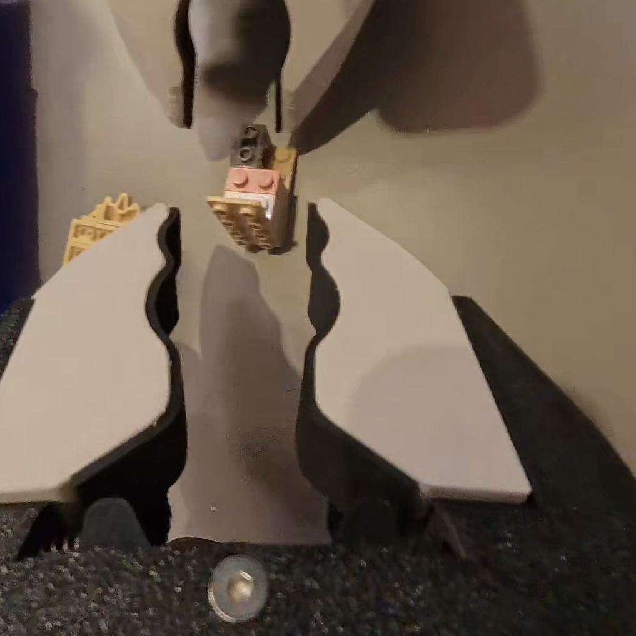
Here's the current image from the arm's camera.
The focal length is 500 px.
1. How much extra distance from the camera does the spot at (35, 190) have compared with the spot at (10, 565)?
About 125 millimetres
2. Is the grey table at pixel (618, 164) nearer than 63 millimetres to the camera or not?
Nope
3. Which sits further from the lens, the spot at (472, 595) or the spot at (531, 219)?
The spot at (531, 219)
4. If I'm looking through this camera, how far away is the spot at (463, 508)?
About 68 millimetres
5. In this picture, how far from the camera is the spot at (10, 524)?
About 58 millimetres
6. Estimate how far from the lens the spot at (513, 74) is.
About 157 millimetres
